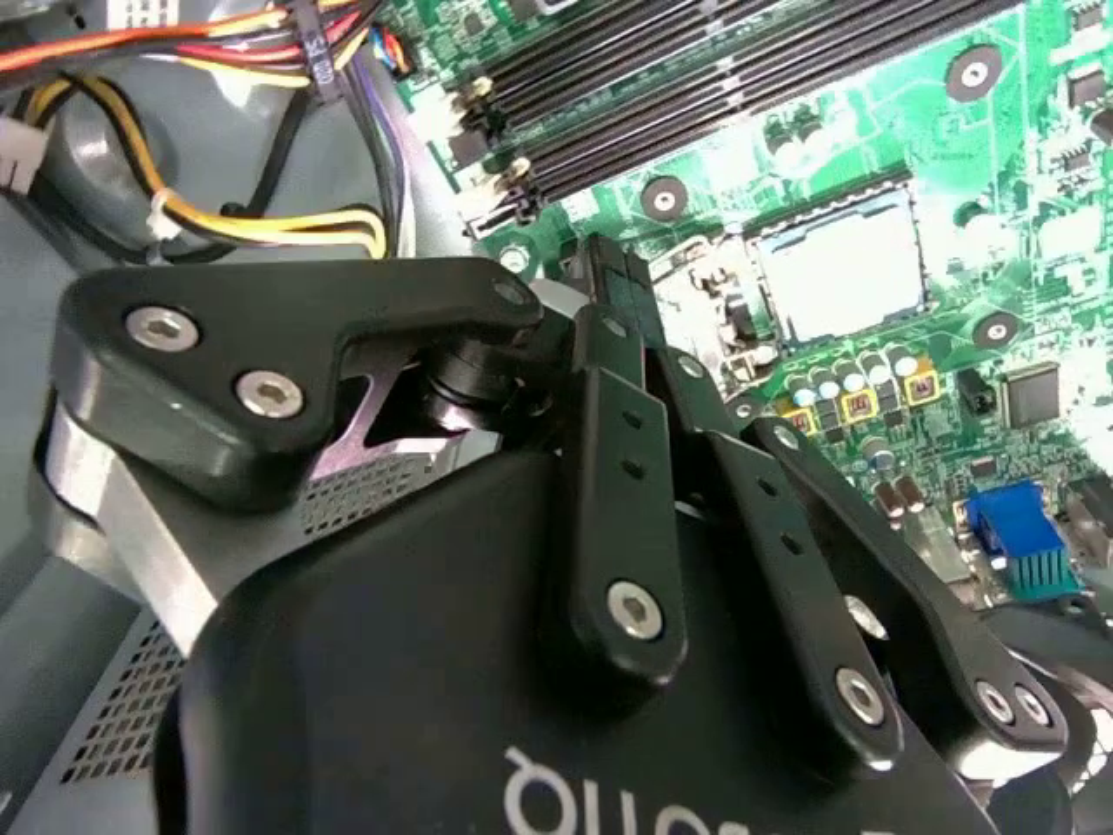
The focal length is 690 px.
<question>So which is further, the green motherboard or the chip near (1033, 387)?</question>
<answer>The chip</answer>
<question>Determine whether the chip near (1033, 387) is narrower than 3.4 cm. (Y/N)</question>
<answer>Y</answer>
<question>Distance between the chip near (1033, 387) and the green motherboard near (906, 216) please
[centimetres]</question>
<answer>7.7 cm</answer>
